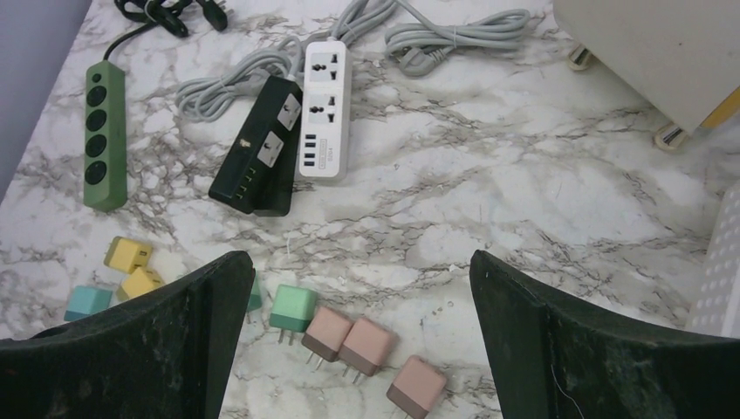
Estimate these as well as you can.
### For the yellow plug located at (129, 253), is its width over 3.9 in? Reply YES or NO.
NO

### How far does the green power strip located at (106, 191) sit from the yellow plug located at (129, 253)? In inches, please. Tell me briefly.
Looks like 4.2 in.

